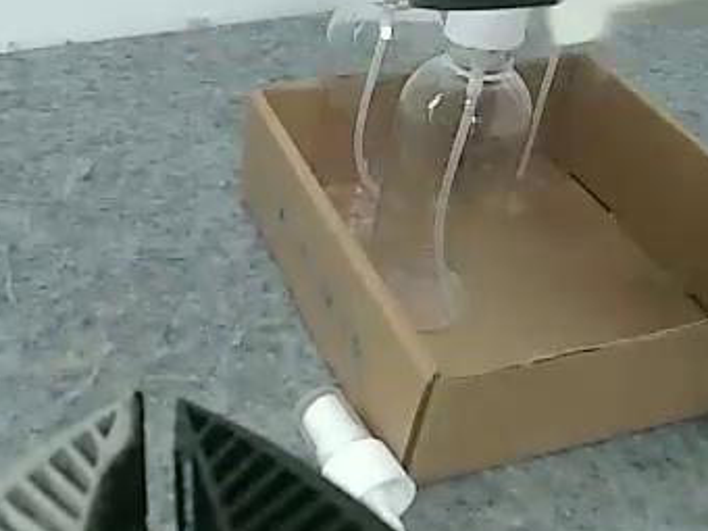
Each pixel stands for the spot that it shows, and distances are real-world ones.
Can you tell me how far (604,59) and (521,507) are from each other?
32.4cm

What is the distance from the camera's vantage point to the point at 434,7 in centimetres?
20.3

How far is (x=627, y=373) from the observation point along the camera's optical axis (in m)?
0.304

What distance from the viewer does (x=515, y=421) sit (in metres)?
0.300

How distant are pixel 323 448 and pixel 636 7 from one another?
0.600ft

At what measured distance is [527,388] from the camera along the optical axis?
0.289 metres

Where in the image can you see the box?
[625,371]

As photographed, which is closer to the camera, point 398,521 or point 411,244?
point 398,521

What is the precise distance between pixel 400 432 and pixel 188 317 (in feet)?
0.335

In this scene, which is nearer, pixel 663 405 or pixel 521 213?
pixel 663 405

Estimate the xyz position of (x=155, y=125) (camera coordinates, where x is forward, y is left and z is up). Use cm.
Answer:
(45.4, 9.8, 6.9)

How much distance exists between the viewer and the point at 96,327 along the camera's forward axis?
343 millimetres

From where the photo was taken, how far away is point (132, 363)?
0.332m

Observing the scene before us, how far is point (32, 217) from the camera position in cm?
38.7

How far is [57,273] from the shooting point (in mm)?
362

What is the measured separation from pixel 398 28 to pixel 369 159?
0.079 meters

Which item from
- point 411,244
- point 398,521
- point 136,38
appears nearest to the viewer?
point 398,521

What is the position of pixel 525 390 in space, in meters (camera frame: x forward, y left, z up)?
(0.290, -0.051, -0.037)
